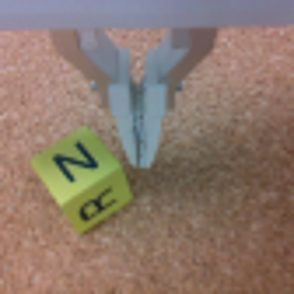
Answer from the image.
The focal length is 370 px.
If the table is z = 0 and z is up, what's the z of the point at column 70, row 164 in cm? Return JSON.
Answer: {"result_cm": 3.5}
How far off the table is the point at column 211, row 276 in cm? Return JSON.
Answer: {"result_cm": 0.0}
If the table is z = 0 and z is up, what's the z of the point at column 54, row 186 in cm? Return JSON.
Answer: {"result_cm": 3.5}
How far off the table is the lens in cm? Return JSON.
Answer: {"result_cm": 17.9}
